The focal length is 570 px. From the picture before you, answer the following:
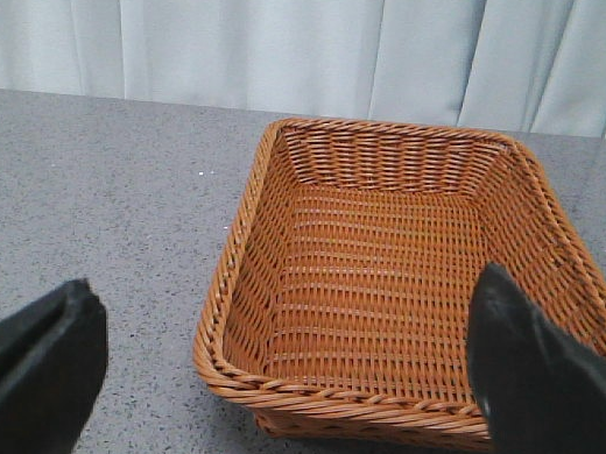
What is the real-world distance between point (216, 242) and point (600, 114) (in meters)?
0.535

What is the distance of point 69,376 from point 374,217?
44.1 centimetres

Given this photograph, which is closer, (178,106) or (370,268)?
(370,268)

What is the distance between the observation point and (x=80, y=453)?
12.48 inches

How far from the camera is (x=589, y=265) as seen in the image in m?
0.378

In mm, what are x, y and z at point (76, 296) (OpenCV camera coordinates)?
(-36, 11, 92)

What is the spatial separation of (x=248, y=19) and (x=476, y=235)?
1.220 feet

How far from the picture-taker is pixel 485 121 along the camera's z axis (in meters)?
0.721

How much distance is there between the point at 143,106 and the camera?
0.722 m

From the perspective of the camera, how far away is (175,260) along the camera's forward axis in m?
0.463

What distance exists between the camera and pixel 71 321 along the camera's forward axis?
0.286 feet

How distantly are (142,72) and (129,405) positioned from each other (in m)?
0.475

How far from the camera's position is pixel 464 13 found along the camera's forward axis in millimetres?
648

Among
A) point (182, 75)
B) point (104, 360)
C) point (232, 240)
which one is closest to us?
point (104, 360)

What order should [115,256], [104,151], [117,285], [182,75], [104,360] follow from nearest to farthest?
[104,360], [117,285], [115,256], [104,151], [182,75]

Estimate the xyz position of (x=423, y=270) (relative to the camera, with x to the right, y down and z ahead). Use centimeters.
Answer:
(9.5, 3.4, 45.3)

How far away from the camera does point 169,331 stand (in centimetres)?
39.6

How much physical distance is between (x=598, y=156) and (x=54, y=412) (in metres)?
0.723

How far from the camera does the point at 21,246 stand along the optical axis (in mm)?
465

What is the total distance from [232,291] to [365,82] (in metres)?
0.439

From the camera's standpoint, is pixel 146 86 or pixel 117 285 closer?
pixel 117 285

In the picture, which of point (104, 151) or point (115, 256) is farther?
point (104, 151)

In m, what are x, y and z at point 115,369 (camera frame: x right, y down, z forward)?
(-0.118, 0.090, 0.366)
